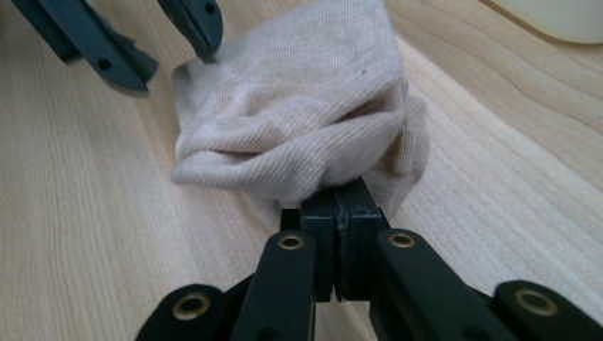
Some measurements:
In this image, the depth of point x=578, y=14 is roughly 0.118 metres.
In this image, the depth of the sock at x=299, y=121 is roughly 0.079 metres.
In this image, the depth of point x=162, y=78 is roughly 0.161 metres.
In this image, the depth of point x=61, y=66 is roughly 0.181 metres.
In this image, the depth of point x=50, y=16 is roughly 0.080 metres.
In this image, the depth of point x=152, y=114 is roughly 0.152 metres.
